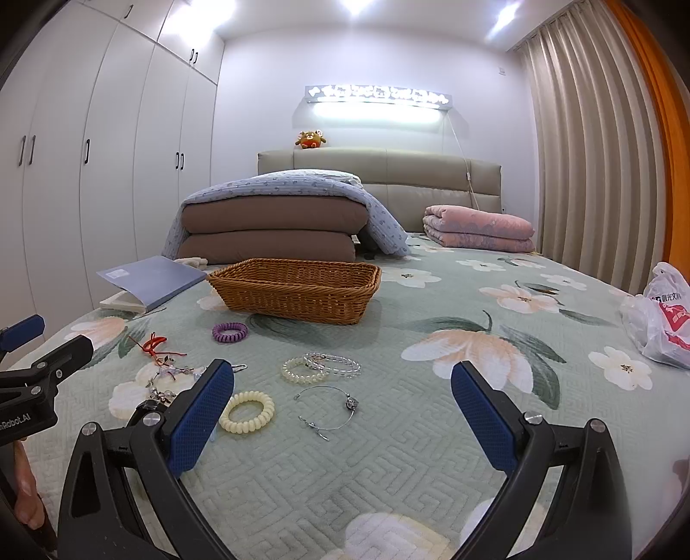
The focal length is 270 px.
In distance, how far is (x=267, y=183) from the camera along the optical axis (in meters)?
0.774

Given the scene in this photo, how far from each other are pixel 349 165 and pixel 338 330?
1.637 metres

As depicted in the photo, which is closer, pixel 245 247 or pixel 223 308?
pixel 223 308

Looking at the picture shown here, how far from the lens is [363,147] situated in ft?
5.843

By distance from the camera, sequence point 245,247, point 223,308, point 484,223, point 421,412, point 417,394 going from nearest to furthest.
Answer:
point 421,412, point 417,394, point 223,308, point 245,247, point 484,223

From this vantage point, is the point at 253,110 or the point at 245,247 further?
the point at 253,110

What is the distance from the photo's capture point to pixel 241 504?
12.3 cm

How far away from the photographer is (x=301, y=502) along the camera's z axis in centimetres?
13.1

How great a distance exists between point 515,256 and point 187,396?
4.715 ft

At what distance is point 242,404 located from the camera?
0.225 metres

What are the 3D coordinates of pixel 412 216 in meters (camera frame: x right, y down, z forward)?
(0.484, -0.501, 1.796)

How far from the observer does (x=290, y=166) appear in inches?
69.24

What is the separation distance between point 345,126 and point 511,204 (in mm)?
1551

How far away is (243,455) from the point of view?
0.544 feet

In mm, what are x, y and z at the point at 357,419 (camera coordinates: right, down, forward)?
(12, 117, 214)

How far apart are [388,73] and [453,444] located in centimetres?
241.5

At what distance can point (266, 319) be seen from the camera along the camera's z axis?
1.357 ft
